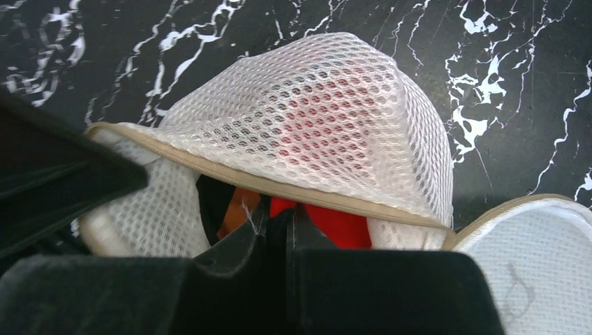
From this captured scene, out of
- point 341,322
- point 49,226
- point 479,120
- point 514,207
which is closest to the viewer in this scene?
point 341,322

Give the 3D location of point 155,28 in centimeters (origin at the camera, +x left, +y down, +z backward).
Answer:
(12.5, -12.6, -26.6)

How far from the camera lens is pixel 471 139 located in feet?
0.754

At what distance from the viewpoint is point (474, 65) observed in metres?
0.235

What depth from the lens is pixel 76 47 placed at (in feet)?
0.894

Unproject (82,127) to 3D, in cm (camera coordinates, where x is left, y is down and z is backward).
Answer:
(18.9, -3.8, -26.4)

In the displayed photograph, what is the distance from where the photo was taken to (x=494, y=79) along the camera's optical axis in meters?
0.233

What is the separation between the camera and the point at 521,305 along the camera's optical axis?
209 mm

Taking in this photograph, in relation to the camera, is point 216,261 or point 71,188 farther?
point 71,188

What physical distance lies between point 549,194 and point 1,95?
1.031 ft

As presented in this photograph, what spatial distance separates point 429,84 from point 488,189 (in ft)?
0.301

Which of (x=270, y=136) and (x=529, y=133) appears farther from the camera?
(x=529, y=133)

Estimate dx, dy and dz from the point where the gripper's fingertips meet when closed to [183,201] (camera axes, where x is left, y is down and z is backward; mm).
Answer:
(56, 0, -22)

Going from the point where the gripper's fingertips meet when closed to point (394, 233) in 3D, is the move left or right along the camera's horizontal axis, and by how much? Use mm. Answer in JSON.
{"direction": "right", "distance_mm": 55}

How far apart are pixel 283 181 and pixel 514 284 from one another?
0.626 ft

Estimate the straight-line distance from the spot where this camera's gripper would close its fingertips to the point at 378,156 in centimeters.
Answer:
5.7

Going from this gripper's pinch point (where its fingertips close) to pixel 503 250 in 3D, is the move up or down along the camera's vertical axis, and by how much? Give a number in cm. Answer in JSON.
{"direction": "down", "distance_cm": 3.8}

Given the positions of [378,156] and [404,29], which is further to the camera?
[404,29]

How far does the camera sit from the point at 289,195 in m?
0.136

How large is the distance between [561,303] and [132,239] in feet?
0.922

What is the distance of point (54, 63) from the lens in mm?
273

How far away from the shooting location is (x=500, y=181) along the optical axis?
0.225 metres

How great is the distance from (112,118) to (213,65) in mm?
100

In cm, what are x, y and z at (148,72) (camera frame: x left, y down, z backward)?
(13.0, -8.6, -26.3)

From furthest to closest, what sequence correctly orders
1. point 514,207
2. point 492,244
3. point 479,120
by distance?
point 479,120 > point 492,244 > point 514,207

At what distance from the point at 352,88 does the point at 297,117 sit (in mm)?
33

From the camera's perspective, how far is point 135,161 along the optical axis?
0.165m
